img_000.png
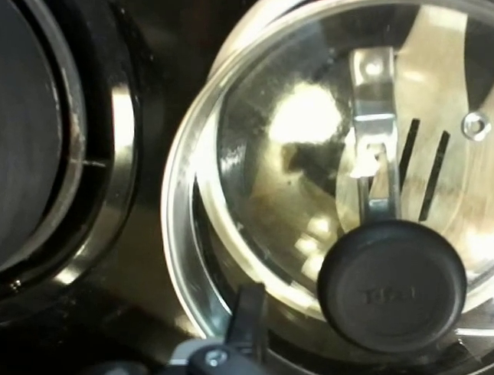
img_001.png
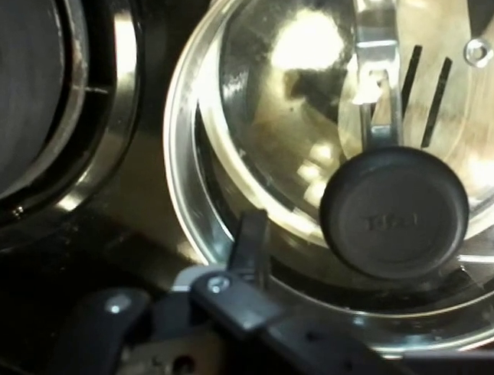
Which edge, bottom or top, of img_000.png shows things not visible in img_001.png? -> top
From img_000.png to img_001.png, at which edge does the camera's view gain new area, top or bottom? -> bottom
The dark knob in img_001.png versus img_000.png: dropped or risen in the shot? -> risen
